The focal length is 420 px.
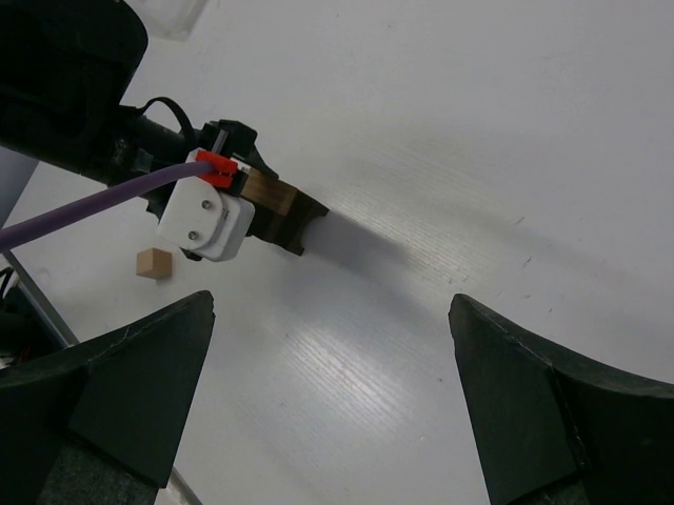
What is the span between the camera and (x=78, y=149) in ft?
0.83

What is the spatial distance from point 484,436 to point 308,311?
321 millimetres

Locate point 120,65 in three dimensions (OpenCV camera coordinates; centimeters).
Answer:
(-12.7, -10.4, 23.1)

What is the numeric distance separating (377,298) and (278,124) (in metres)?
0.26

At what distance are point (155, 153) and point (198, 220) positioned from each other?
0.262 ft

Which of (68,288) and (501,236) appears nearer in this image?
(501,236)

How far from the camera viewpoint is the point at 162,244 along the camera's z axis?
0.55 meters

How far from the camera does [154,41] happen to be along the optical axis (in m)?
0.69

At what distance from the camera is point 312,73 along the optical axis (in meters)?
0.50

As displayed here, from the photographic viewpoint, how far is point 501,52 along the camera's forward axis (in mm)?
396

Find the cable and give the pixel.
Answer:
(74,207)

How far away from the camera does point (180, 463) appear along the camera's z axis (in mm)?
449

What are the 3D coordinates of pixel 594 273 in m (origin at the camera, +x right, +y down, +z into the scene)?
(0.191, 0.017, 0.316)

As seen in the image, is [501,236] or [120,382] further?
[501,236]

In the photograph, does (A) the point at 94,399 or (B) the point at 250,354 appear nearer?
(A) the point at 94,399

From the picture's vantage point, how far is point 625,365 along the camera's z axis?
29.3 centimetres

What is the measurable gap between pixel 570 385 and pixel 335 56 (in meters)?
0.50

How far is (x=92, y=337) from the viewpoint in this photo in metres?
0.57
